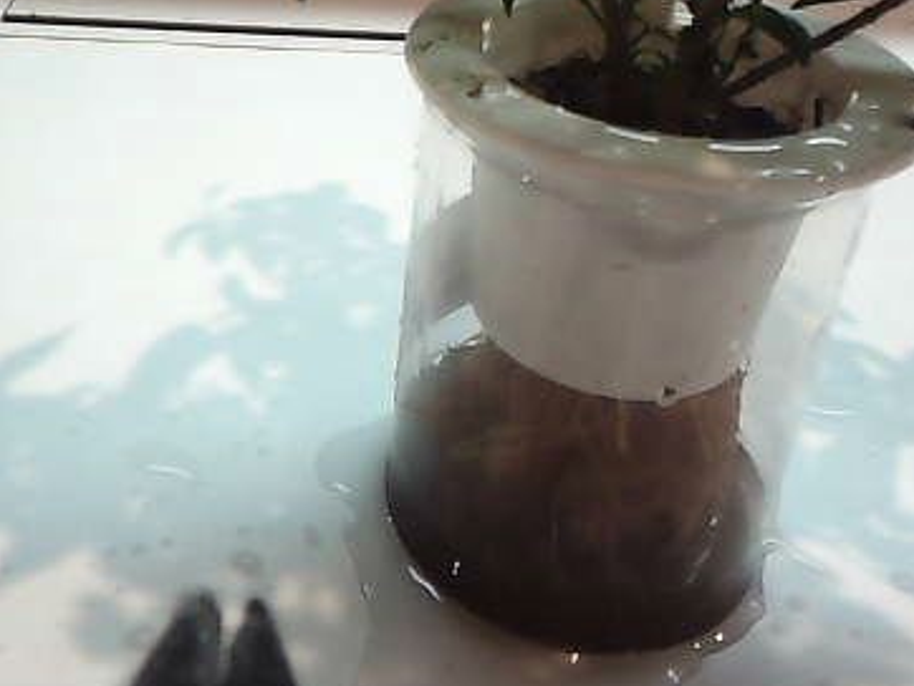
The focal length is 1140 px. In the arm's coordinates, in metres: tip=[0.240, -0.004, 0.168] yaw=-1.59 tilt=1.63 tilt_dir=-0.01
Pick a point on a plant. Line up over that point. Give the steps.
Plant: at (619, 308)
Where the gripper would land: below the image
Gap right in the image: about 0.068 m
Gap up in the image: about 0.136 m
Image right, in the arm's axes = (cos(yaw), sin(yaw)) = (cos(-1.59), sin(-1.59)) = (-0.019, -1.000)
Image up, in the arm's axes = (-sin(yaw), cos(yaw)) = (1.000, -0.019)
Move = gap right * image right + gap up * image up = 0.068 * (-0.019, -1.000) + 0.136 * (1.000, -0.019) = (0.135, -0.071) m
New position = tip + move = (0.240, -0.004) + (0.135, -0.071) = (0.375, -0.075) m
Distance to move = sqrt(0.135^2 + (-0.071)^2) = 0.153 m
Already lined up (within 0.02 m)? 0.153 >= 0.02, so no
